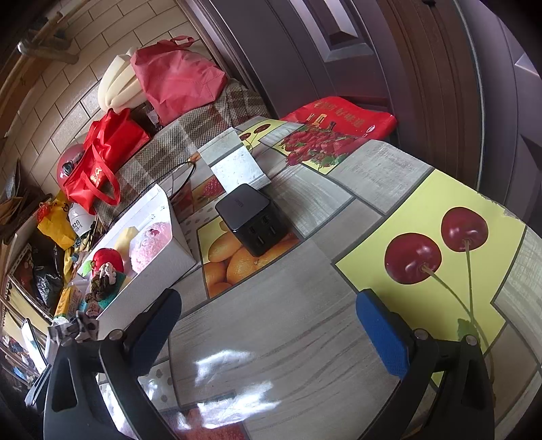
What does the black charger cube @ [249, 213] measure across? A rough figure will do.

I'd put it at 4 cm.

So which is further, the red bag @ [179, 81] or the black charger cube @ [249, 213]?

The red bag is farther.

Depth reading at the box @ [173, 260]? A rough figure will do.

I'd say 20 cm.

